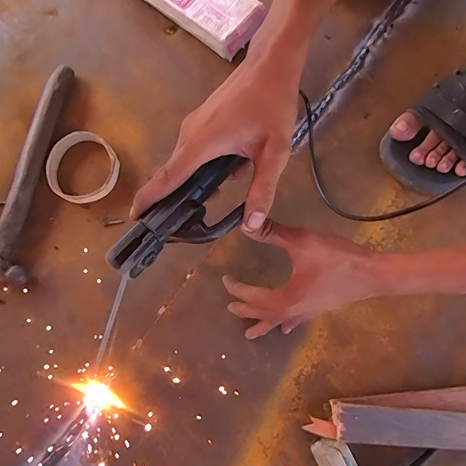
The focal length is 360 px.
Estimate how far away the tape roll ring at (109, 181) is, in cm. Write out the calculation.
Edge pixels: (45, 167), (120, 167)
Real size ~ 9.5 cm
Size in the image = 120 - 45 = 75 px
Distance from the camera = focal length * real size / size in the image = 360 * 9.5 / 75 = 45.6 cm
